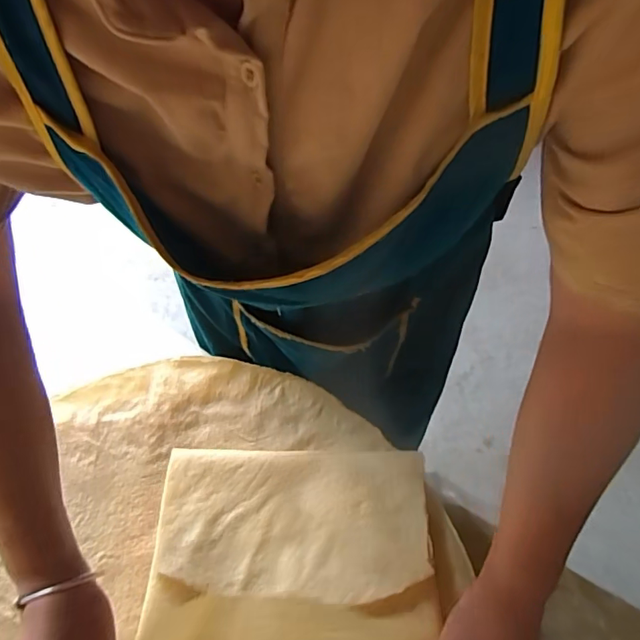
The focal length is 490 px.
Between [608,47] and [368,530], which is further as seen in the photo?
[368,530]

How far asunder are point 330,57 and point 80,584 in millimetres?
376

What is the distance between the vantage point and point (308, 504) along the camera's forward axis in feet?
1.48

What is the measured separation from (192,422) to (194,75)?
1.252 feet

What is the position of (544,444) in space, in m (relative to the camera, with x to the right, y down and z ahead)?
(0.150, 0.085, 0.317)

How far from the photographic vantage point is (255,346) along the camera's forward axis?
1.960ft

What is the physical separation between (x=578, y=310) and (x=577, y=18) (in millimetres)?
169

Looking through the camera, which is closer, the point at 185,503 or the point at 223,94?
the point at 223,94

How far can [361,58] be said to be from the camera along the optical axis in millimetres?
189

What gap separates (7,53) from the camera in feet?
0.70

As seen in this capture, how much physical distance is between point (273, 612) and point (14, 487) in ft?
0.69

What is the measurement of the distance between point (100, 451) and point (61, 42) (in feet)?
1.32

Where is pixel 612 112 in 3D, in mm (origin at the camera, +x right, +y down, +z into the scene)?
(122, -85, 210)

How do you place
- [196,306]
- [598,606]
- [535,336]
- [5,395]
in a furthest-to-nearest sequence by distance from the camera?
[535,336] > [196,306] > [598,606] > [5,395]

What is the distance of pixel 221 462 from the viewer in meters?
0.48

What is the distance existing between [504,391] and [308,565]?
1.30 m

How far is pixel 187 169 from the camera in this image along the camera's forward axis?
24.9 centimetres

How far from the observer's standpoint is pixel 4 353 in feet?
1.15

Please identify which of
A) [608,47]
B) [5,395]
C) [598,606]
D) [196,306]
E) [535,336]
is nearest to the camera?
[608,47]

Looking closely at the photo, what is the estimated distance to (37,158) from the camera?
0.870ft

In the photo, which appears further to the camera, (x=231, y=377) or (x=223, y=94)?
(x=231, y=377)

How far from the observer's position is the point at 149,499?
47.1cm

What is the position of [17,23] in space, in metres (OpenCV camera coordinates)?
(-0.117, -0.112, 0.204)
